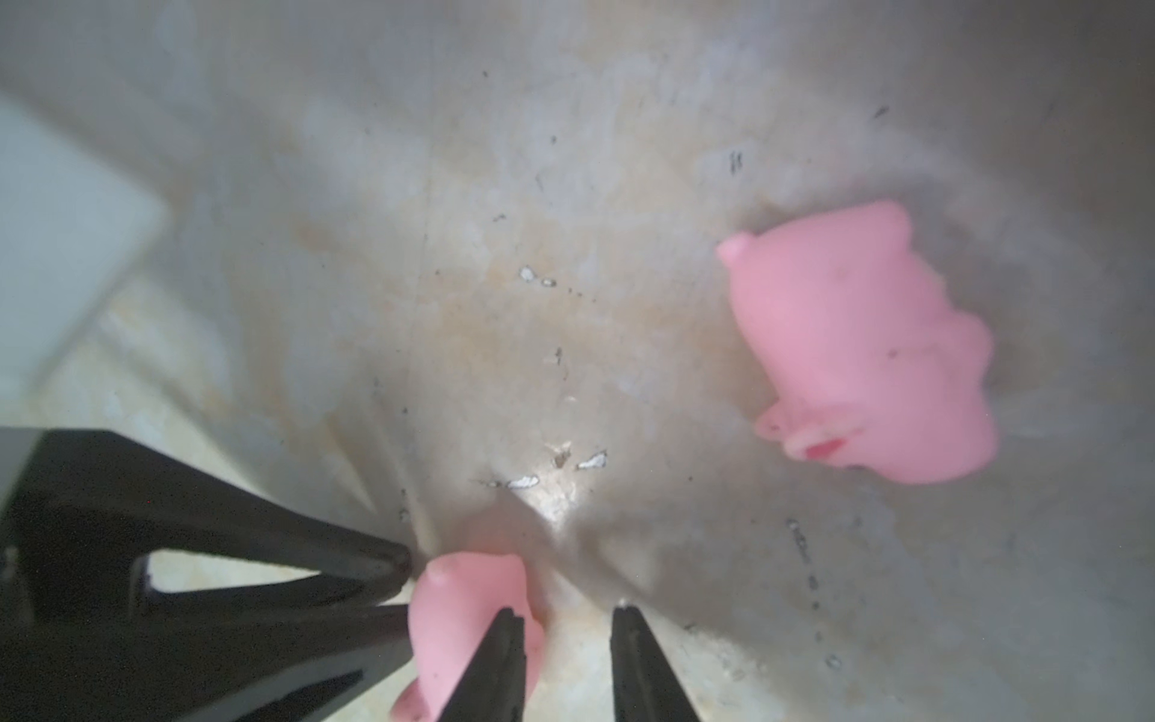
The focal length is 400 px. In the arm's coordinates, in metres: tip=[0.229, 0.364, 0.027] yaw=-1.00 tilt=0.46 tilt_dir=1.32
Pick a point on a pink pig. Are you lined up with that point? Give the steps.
Pink pig: at (876, 359)
Going straight down, the gripper lands at: (606, 575)
Error right in the picture: about 0.048 m
Error up in the picture: about 0.057 m
Picture right, in the arm's axes = (cos(yaw), sin(yaw)) = (cos(-1.00), sin(-1.00)) = (0.540, -0.841)
Picture up, in the arm's axes = (-sin(yaw), cos(yaw)) = (0.841, 0.540)
Move = error right * picture right + error up * picture up = 0.048 * (0.540, -0.841) + 0.057 * (0.841, 0.540) = (0.074, -0.010) m
Target = tip + move = (0.229, 0.364) + (0.074, -0.010) = (0.303, 0.354) m
Distance to move = sqrt(0.074^2 + (-0.010)^2) = 0.075 m
Lined up (within 0.02 m)? 0.075 >= 0.02, so no
